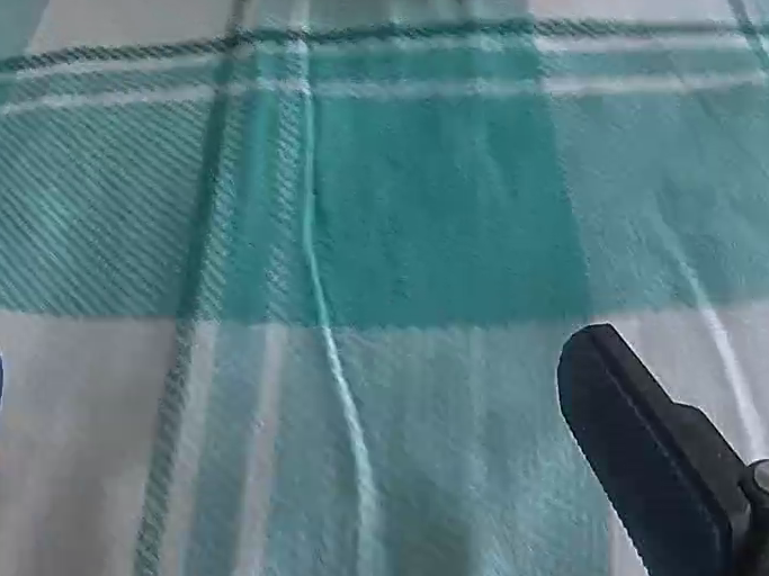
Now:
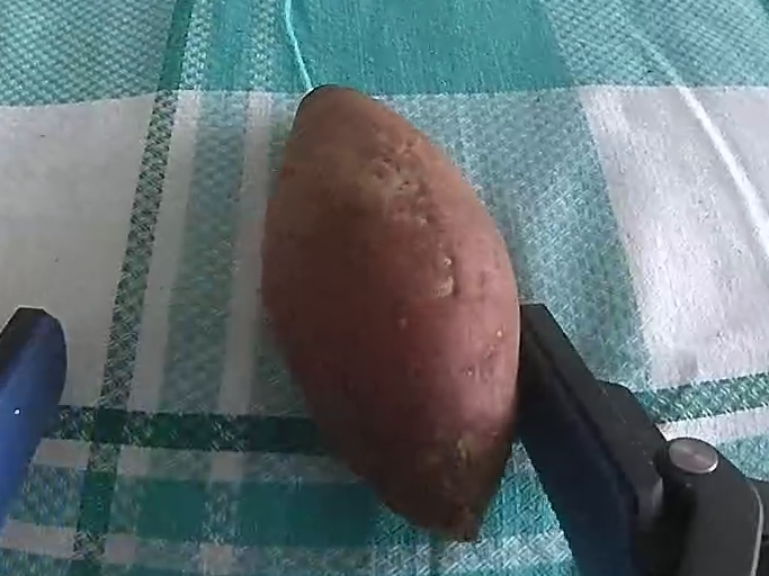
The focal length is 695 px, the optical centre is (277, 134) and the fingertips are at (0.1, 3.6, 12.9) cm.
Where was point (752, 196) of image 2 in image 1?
[758, 429]
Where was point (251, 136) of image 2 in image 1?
[266, 377]
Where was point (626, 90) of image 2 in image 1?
[646, 316]
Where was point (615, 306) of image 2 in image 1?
[591, 564]
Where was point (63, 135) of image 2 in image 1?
[87, 355]
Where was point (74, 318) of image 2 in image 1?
[101, 550]
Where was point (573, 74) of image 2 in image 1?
[593, 299]
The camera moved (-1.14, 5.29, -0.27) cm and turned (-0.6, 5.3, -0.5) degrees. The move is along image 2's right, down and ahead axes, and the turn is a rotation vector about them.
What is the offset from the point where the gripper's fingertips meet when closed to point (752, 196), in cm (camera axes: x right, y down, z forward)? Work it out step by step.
In image 1: (758, 429)
Lens distortion: too large to triangulate
Estimated depth ≈ 13.1 cm
Right of the camera ≈ 10.8 cm
Down from the camera ≈ 1.4 cm
From the fingertips = (right, down, depth) - fingertips = (10.8, 1.4, 13.1) - (0.1, 3.6, 12.9) = (10.7, -2.2, 0.2) cm
Between the fingers? no
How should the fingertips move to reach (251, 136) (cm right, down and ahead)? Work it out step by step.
In image 1: (266, 377)
Lens distortion: small
With the camera's turn undone = (266, 377) rotated by (0.6, -5.3, 0.5) degrees = (199, 370)
Shift in y = 370 - 136 = 234 px
Pixels from centre = 370 - 134 = 236 px
Depth = (focal length * move down - pixels from centre * move ahead) / shift = (695 * 5.29 - 236 * (-0.27)) / 234 = (3676.55 - (-63.72)) / 234 = 3740.27 / 234 = 16.0 cm
Right of the camera = (x - centre x) * depth / focal length = (251 - 277) * 16.0 / 695 = -0.6 cm
Down from the camera = (y - centre y) * depth / focal length = (136 - 134) * 16.0 / 695 = 0.0 cm
From the fingertips = (right, down, depth) - fingertips = (-0.6, 0.0, 16.0) - (0.1, 3.6, 12.9) = (-0.7, -3.6, 3.1) cm
Between the fingers? no
